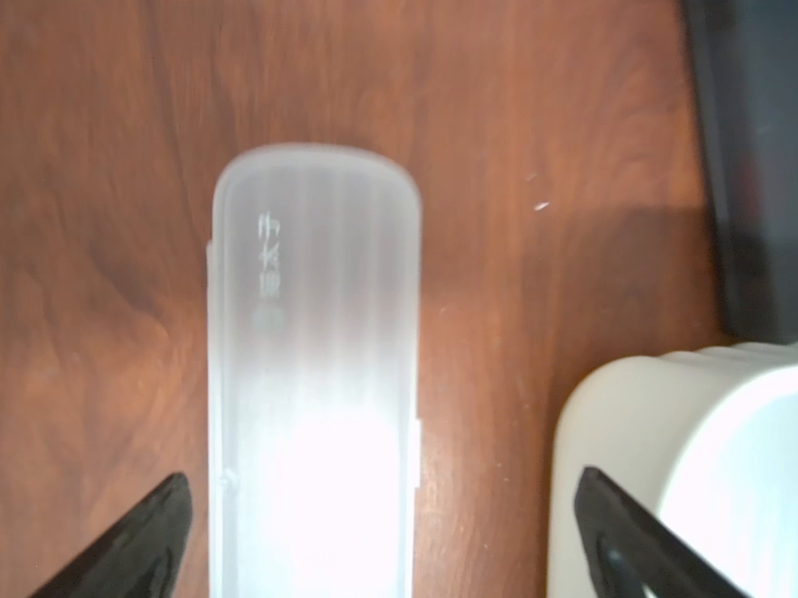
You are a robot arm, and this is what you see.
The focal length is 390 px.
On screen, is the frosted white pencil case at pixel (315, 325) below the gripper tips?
No.
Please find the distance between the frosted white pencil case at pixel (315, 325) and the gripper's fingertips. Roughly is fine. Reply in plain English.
Around 73 millimetres to the frosted white pencil case at pixel (315, 325).
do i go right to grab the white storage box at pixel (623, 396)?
Yes.
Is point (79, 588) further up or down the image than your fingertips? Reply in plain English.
Point (79, 588) is further down in the image.
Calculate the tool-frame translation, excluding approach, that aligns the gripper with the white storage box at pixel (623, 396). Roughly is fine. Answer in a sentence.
To line the gripper up with the white storage box at pixel (623, 396) in its own frame, it should move 94 millimetres right and 27 millimetres down.
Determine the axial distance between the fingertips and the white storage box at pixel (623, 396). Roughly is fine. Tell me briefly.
Roughly 54 millimetres ahead of the tips.
